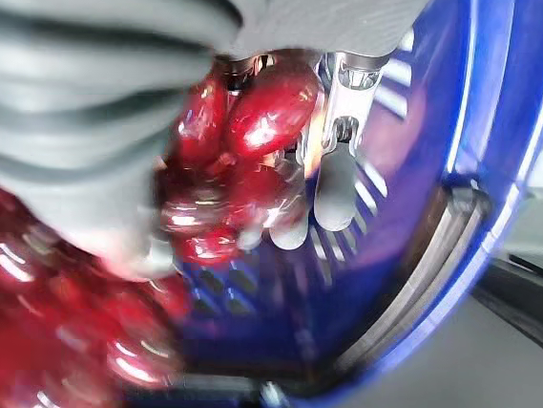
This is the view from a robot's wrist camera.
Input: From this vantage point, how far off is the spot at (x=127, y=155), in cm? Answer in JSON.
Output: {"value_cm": 6.1}
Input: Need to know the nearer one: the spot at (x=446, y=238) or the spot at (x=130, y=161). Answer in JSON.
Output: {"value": "spot at (x=130, y=161)"}
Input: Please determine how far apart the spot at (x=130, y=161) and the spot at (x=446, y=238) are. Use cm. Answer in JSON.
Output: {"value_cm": 14.4}
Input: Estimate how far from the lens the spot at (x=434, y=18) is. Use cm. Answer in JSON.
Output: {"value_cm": 13.6}
